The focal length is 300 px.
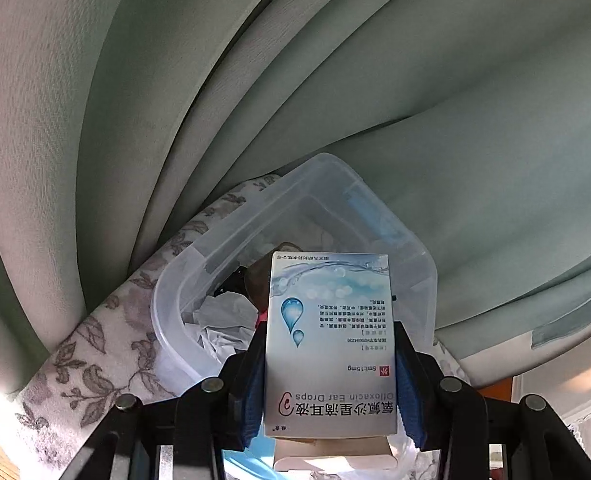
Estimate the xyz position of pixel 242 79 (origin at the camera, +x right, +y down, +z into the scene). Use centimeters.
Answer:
(-4.7, -13.3, 21.8)

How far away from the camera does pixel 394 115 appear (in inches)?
14.43

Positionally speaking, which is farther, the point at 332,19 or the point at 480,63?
the point at 480,63

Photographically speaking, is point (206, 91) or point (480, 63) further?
point (480, 63)

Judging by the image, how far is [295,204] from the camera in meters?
0.384

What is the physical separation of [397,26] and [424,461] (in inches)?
24.86

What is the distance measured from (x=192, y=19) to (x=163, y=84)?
0.163ft

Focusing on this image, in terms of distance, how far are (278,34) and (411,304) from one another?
1.002 feet

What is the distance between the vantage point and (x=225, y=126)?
1.131ft

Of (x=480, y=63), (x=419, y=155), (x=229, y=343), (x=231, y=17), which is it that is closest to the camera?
(x=231, y=17)

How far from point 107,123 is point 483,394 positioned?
78.4cm

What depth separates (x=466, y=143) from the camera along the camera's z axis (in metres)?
0.330

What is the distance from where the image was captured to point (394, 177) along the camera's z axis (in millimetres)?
416

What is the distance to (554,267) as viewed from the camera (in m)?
0.332

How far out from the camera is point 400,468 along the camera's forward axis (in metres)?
0.149

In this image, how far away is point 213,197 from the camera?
1.511 ft

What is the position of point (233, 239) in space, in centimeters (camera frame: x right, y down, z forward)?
(-4.2, 0.0, 20.0)

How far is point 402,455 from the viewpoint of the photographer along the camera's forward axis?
156 millimetres

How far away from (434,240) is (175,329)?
42.1 centimetres

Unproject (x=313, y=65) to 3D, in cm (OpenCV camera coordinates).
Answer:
(1.6, -20.2, 29.9)

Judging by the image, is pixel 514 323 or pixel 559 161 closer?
pixel 559 161

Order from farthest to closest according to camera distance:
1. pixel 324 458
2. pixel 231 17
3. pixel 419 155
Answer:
1. pixel 419 155
2. pixel 231 17
3. pixel 324 458

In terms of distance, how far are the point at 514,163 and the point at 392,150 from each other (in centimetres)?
17.8
